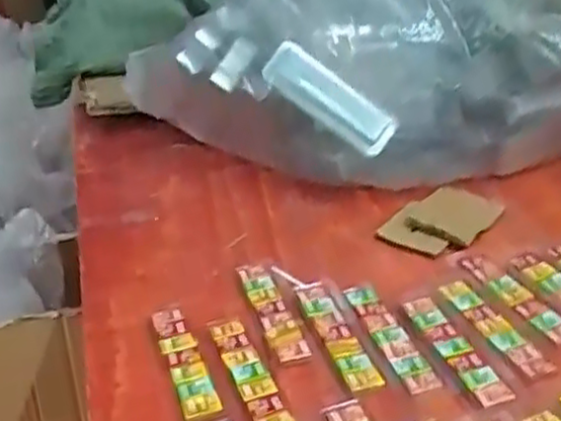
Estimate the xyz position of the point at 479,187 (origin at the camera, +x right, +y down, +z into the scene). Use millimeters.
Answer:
(207, -24, 783)

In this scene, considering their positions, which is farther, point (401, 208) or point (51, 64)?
point (51, 64)

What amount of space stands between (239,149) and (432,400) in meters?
0.416

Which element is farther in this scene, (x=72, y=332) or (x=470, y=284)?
(x=72, y=332)

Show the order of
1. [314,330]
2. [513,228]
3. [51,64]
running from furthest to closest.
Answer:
[51,64] → [513,228] → [314,330]

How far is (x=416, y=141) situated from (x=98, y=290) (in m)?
0.353

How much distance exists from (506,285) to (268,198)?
0.260m

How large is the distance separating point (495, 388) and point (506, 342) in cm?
5.2

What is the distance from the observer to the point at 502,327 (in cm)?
57.3

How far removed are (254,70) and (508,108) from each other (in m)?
0.267

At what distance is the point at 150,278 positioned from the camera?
66.4 cm

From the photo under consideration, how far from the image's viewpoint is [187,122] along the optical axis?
0.877 metres

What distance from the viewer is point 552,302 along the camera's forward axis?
0.596 meters

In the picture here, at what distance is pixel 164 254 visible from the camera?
68.9 cm

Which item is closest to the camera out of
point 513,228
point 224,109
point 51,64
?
point 513,228

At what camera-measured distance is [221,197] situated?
754mm

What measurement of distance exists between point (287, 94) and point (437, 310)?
267mm

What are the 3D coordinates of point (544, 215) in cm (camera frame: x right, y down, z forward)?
(26.1, 0.5, 74.5)

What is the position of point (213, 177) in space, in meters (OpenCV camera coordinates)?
(-0.074, -0.037, 0.814)

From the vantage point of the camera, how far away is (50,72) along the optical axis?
3.434ft

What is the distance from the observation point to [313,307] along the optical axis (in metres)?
0.595

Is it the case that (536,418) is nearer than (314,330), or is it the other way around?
(536,418)

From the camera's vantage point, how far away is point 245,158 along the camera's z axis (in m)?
0.839
